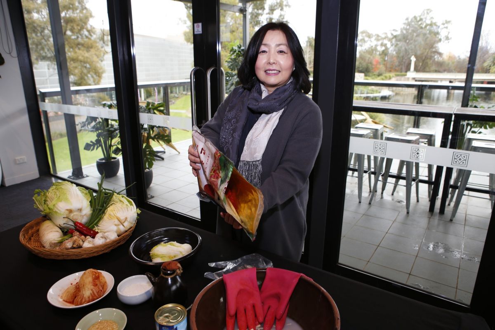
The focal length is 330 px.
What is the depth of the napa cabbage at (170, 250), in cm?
114.2
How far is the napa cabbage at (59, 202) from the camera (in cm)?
128.6
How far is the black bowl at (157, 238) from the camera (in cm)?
123.6
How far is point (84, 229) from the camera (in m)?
1.246
